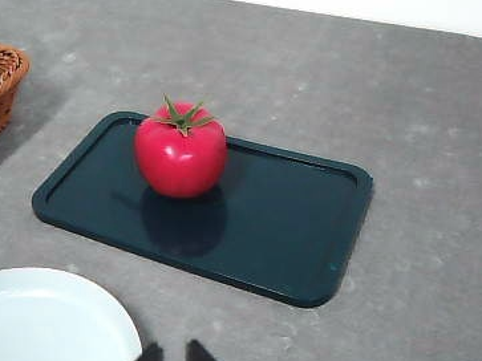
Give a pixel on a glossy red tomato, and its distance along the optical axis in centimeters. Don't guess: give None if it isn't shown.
<179, 149>, 47.2 centimeters
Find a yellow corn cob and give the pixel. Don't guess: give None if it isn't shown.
None
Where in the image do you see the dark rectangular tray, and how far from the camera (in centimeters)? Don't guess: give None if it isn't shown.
<294, 222>, 49.1 centimeters
